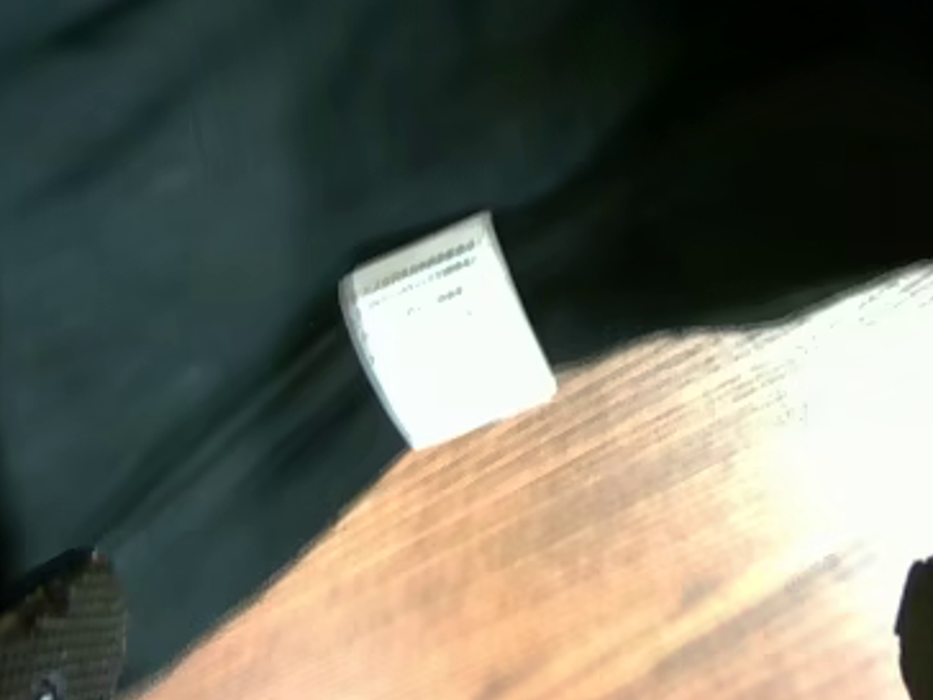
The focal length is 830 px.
the small white tag at <442, 332> approach depth from the gripper tips:
10 centimetres
the black garment at <121, 73> depth along approach from the gripper tips:
13 centimetres
Up/down (gripper camera) from the gripper axis to the black garment at <121, 73>:
Up
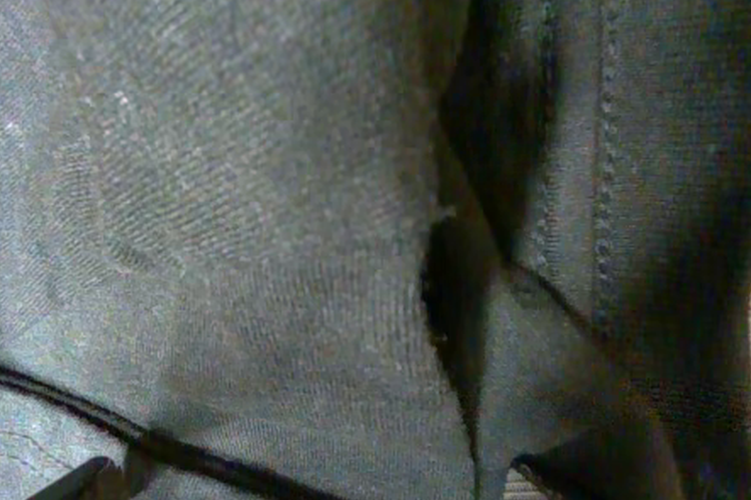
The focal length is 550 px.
Up/down (gripper camera) from the gripper axis to the black garment at <465, 321>:
Up
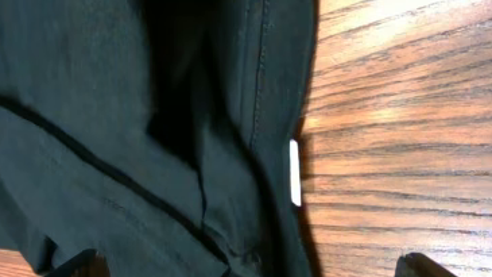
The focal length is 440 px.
Up/down (gripper camera) from the gripper axis to the black garment at <82, 68>:
Up
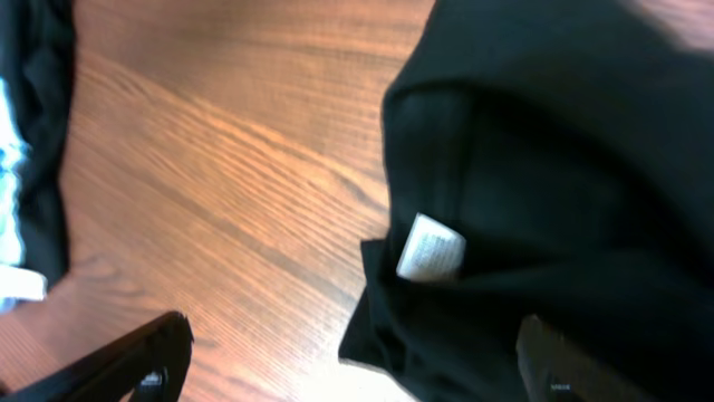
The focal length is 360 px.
Up/down (gripper camera) from the gripper axis to the black garment at <549, 105>:
Up
